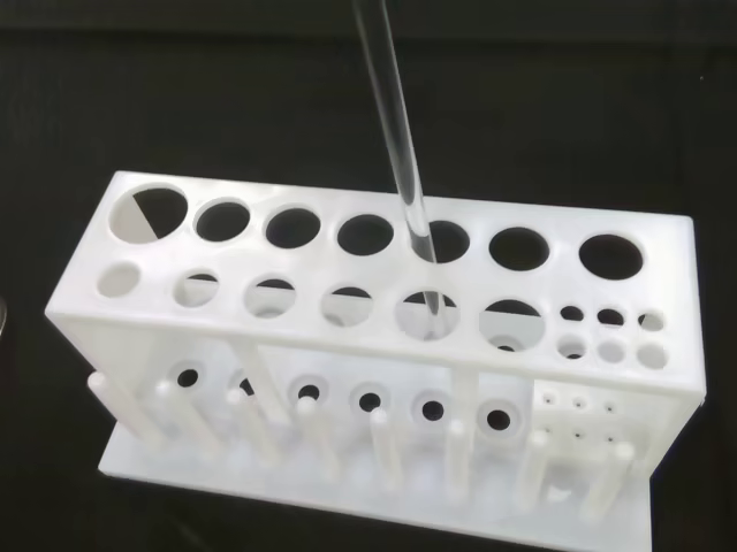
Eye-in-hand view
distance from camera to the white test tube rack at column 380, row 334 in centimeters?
23.7 cm
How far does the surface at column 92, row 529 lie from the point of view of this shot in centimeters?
29.8 cm
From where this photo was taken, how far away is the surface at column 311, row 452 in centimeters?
30.2 cm
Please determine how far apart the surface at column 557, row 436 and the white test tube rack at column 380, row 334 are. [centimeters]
10.0 cm
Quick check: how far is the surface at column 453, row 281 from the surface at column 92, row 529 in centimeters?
18.6 cm
